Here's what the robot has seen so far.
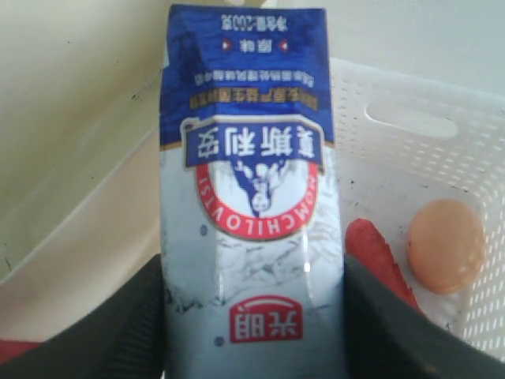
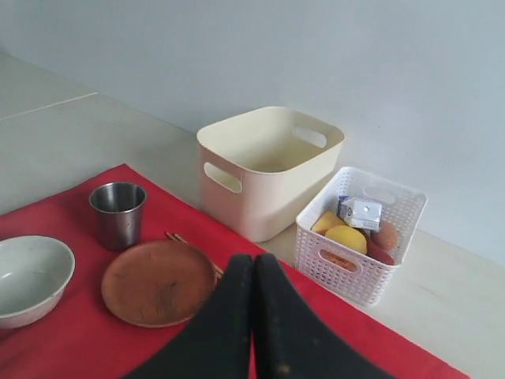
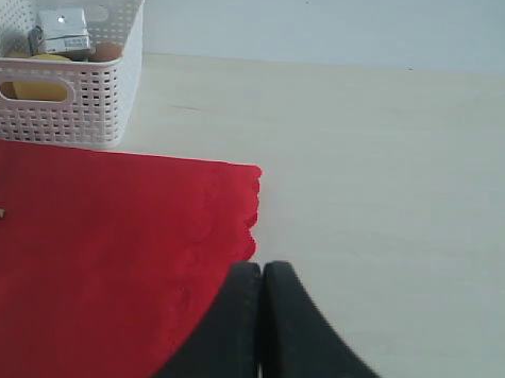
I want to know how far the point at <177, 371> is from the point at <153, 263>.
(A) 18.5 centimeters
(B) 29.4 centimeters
B
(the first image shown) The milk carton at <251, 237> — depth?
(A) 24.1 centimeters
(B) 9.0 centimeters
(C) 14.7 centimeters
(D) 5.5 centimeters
B
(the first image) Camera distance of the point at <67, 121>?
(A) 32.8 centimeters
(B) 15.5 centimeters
A
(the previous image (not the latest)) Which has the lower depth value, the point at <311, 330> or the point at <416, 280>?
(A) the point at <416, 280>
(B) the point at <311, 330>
B
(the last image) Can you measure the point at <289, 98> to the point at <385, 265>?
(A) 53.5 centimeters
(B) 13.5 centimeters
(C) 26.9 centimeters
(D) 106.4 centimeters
C
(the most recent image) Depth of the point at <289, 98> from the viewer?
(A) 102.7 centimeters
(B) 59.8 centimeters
B
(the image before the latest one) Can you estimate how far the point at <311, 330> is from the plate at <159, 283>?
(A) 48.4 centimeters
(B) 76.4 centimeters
A
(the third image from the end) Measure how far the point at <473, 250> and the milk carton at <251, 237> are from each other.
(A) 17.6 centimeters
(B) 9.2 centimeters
A
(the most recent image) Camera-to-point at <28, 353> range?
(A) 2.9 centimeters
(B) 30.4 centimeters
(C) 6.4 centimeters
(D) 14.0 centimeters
B
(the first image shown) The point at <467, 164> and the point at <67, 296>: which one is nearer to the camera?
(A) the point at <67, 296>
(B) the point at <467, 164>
A
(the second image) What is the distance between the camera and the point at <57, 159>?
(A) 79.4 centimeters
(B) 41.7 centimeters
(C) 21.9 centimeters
A
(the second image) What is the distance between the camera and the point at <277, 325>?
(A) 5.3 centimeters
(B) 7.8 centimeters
B
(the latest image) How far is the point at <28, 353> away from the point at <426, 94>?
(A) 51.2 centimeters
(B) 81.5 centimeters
A
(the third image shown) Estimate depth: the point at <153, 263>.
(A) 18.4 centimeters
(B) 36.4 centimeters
B
